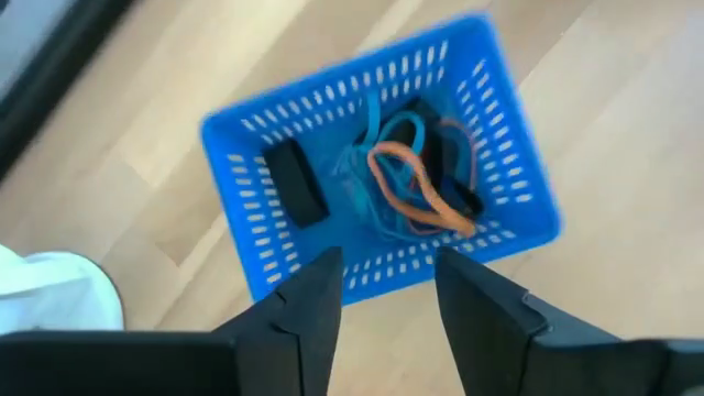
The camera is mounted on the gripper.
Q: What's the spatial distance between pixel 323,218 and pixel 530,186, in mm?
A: 119
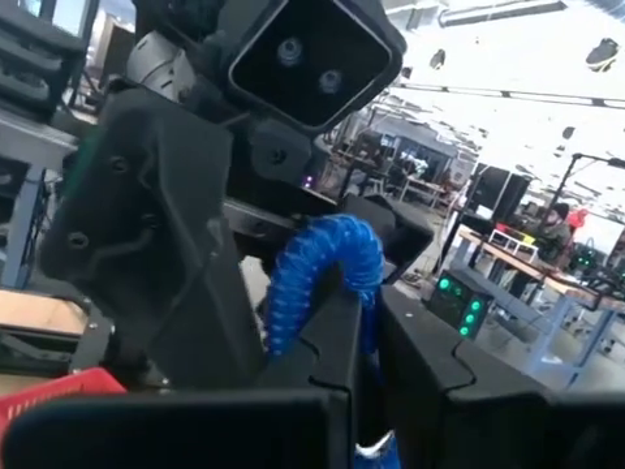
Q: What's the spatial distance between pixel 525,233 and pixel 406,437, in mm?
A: 3820
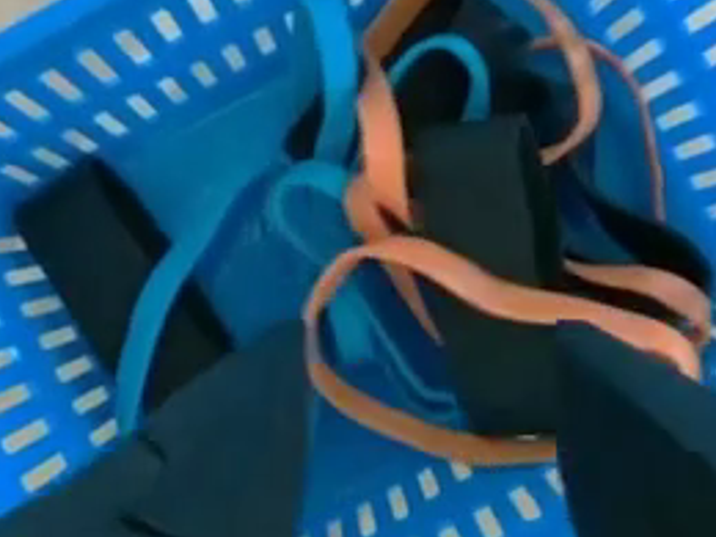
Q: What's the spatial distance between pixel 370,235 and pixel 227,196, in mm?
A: 32
